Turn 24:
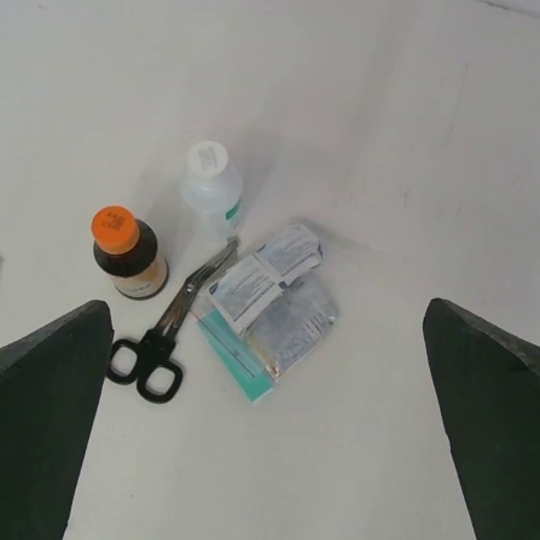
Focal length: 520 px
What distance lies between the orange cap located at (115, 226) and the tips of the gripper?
0.212m.
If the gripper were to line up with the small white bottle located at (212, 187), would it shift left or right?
Left.
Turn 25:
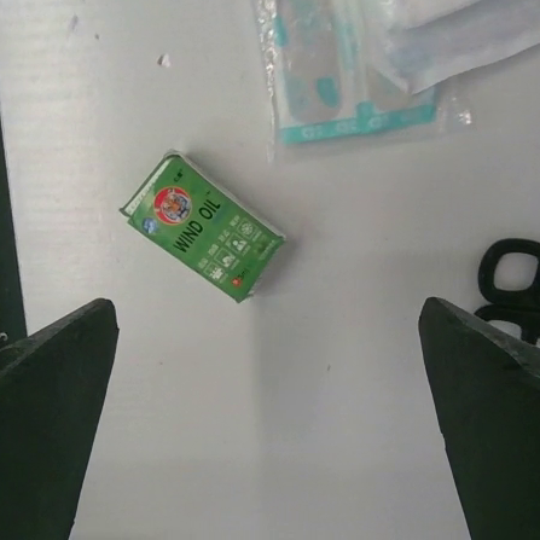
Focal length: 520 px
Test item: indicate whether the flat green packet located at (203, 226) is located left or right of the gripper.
Left.
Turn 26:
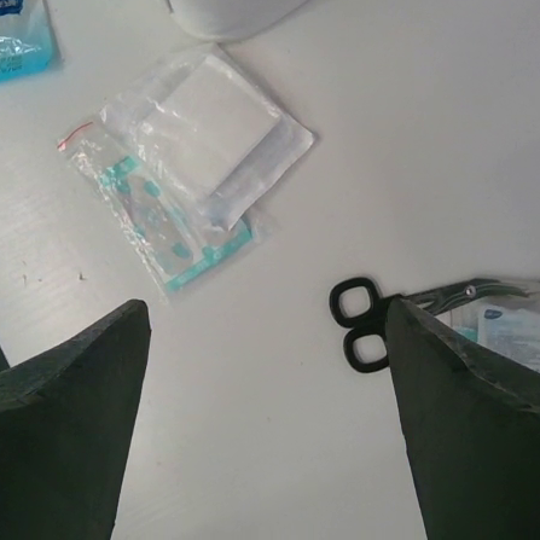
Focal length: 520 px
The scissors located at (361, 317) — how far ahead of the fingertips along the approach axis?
0.098m.
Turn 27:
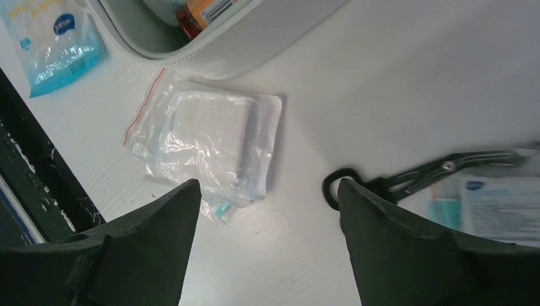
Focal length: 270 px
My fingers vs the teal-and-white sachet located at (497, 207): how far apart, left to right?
Right: 0.149m.
